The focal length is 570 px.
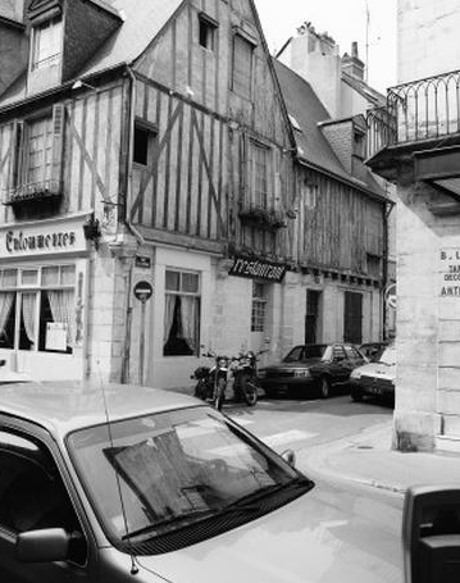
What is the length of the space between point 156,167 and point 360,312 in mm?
11144

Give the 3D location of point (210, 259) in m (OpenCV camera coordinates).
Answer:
(-0.53, -0.87, 15.62)

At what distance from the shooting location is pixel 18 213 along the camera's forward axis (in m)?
15.2

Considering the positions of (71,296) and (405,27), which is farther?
(71,296)

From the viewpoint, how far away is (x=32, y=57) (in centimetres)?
1564

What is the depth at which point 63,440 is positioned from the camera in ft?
8.24

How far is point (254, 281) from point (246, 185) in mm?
2840

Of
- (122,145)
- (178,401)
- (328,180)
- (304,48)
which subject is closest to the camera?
(178,401)

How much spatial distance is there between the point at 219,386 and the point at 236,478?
367 inches

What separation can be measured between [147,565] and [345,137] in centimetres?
2202

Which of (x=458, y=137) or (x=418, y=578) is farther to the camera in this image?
(x=458, y=137)

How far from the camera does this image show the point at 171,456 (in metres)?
2.80

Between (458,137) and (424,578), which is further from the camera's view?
(458,137)

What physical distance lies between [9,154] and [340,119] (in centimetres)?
1290

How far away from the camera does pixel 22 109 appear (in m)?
15.3

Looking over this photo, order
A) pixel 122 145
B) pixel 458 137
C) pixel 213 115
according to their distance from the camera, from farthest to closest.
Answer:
1. pixel 213 115
2. pixel 122 145
3. pixel 458 137

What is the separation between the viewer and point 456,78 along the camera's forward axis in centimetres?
854

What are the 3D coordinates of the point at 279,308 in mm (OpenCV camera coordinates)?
(1551, 518, 17914)

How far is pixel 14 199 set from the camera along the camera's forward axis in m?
14.8

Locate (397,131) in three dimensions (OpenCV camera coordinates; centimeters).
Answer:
(263, -252, 909)

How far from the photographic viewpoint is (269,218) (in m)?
17.1

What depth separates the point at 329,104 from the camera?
24702 millimetres

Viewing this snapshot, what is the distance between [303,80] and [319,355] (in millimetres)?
14385
